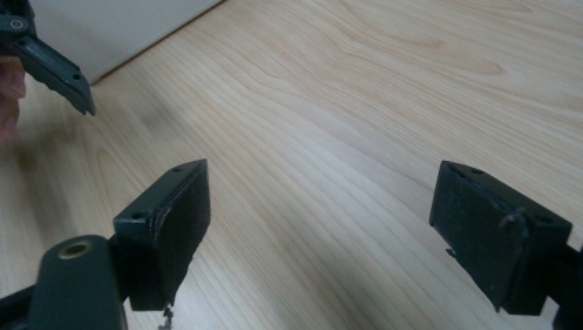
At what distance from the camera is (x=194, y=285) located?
149mm

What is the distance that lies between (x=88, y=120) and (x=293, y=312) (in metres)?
0.21

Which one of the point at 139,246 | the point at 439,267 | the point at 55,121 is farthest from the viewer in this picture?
the point at 55,121

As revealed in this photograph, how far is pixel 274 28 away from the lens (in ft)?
0.82

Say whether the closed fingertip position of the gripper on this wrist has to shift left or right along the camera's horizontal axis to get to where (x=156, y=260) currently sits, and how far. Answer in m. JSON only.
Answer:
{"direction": "left", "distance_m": 0.038}

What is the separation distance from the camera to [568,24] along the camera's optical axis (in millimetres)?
194

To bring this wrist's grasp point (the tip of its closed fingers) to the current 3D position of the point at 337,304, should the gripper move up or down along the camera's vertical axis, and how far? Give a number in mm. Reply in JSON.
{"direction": "down", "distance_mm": 56}

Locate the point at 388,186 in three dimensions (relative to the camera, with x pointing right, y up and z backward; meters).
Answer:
(0.051, -0.011, -0.157)

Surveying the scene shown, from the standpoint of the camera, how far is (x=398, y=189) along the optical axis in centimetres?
15.6

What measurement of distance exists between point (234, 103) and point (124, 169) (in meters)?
0.09

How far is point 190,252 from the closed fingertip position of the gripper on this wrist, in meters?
0.05

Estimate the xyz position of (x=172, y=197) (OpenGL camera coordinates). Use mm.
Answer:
(-29, -8, -73)

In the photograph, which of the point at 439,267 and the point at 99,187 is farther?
the point at 99,187

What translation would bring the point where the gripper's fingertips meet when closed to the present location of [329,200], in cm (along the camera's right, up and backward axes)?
(1.2, -1.2, -4.7)

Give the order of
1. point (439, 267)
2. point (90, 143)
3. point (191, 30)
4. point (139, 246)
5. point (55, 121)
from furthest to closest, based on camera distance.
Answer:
point (191, 30) > point (55, 121) > point (90, 143) > point (439, 267) > point (139, 246)

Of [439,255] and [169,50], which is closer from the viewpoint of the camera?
[439,255]

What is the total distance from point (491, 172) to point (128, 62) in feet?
0.94

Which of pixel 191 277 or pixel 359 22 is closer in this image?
pixel 191 277

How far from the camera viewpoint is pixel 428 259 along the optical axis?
0.443ft

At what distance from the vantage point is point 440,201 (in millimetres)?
92

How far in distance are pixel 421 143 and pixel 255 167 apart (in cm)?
9.6

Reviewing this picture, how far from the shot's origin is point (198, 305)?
143 millimetres

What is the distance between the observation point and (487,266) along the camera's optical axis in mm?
73

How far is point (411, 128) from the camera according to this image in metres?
0.17

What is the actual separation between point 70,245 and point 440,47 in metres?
0.23

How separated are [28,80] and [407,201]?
34.2 cm

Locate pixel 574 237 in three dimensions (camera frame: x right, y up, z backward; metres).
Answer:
(0.122, -0.031, -0.128)
